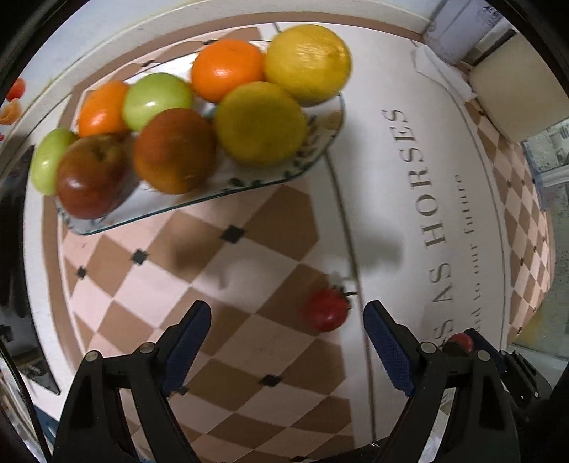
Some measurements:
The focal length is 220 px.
what is distance of point (294, 97) to the camera
No need to be exact. Answer: ~12 centimeters
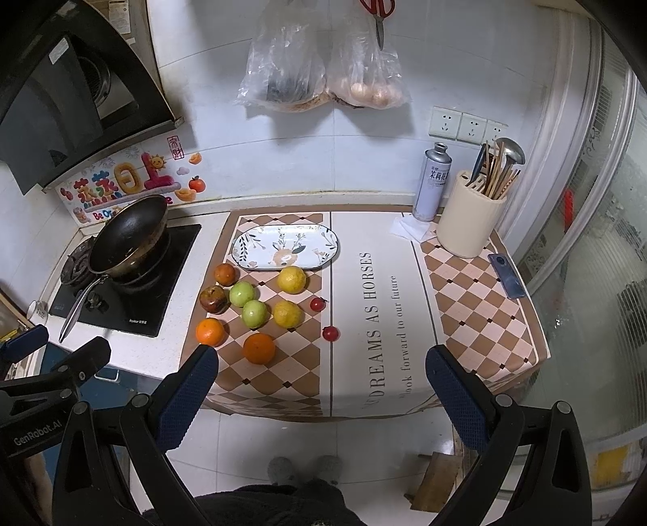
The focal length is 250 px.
what is distance of point (519, 166) to the camera
No need to be exact. Answer: ~42 centimeters
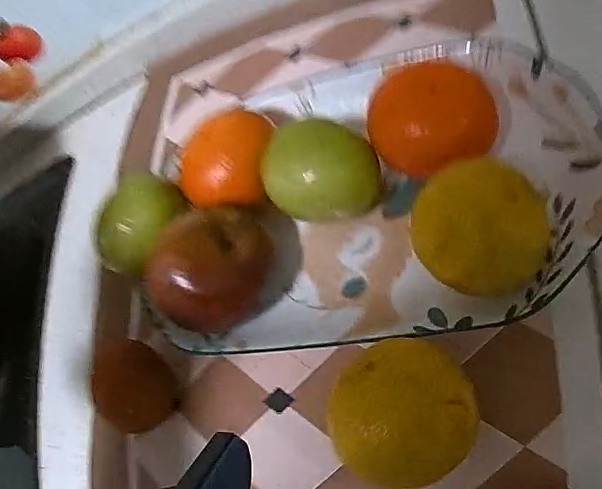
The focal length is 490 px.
what is distance of point (35, 246) to the camera
No need to be exact. Answer: ~44 centimeters
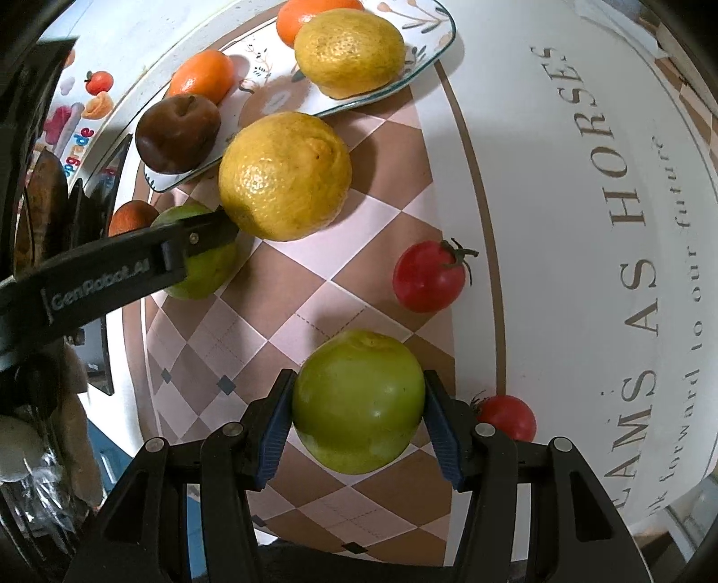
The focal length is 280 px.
what is distance of point (281, 421) to the camera
No need to be exact. Answer: ~9 centimeters
